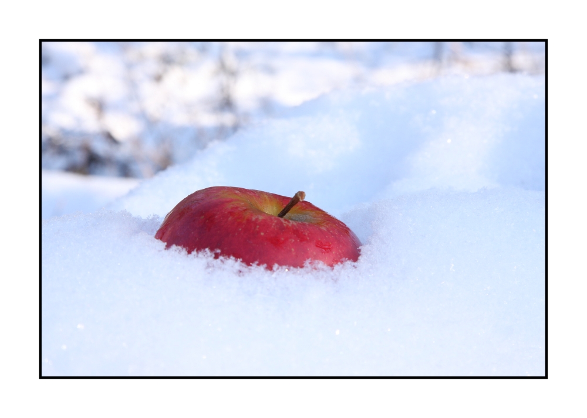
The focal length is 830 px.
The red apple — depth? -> approx. 12.1 inches
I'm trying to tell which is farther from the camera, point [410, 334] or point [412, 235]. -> point [412, 235]
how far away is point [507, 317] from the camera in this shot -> approx. 12.3 inches
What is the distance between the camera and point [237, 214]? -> approx. 12.3 inches
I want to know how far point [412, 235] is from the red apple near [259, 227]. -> approx. 2.7 inches
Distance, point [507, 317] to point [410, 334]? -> approx. 1.8 inches
